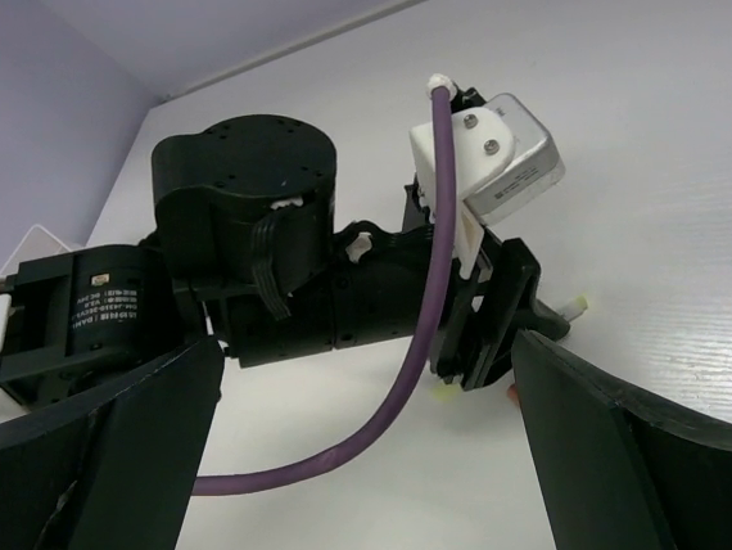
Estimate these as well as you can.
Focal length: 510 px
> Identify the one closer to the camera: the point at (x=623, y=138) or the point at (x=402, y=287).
point at (x=402, y=287)
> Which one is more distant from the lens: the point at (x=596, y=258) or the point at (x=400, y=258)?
point at (x=596, y=258)
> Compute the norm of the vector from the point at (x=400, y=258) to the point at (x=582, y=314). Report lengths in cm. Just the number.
14.8
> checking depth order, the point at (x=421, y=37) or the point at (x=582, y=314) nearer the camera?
point at (x=582, y=314)
